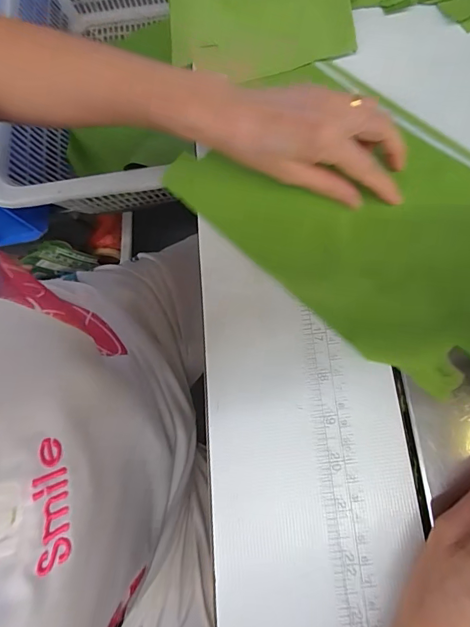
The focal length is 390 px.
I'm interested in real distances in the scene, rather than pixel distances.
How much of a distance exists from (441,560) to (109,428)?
19.9 cm

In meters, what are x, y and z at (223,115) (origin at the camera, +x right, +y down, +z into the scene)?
(-0.007, -0.127, 0.236)

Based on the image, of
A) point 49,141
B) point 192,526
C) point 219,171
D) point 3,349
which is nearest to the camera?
point 3,349

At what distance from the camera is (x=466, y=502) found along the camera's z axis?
217mm

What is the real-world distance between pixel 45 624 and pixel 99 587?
0.168ft

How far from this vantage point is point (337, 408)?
0.252 m

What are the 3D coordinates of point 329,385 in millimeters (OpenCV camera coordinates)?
(62, 43, 255)

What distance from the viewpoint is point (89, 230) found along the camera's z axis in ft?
3.146

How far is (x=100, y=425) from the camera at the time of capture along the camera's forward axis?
0.265m

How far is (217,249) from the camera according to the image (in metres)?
0.283

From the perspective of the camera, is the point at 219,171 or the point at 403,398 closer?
the point at 403,398

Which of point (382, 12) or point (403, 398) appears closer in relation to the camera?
point (403, 398)

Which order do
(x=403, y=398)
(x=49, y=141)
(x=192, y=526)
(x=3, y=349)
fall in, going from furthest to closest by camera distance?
(x=49, y=141) → (x=192, y=526) → (x=403, y=398) → (x=3, y=349)

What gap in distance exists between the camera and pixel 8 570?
19.7cm

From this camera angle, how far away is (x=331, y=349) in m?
0.258

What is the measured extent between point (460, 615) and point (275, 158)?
9.81 inches

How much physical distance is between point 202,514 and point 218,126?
376 mm

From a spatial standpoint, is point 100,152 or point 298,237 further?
point 100,152

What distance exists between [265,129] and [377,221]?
0.101 meters

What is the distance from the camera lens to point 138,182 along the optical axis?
1.431ft

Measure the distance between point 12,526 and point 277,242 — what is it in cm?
20.3

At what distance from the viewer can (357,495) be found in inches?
9.55

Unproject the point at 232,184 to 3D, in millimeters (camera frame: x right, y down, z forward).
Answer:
(-1, -100, 292)
